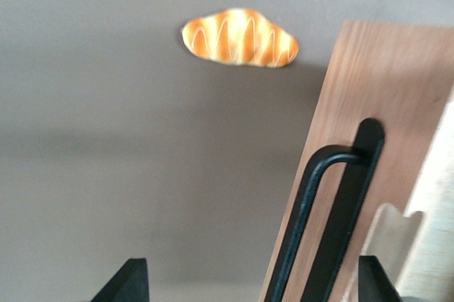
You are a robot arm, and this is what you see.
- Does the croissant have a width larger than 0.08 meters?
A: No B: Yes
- A
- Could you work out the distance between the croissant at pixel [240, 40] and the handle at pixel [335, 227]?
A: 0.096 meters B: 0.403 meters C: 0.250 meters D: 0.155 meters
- C
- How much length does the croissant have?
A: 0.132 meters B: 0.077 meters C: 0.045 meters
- A
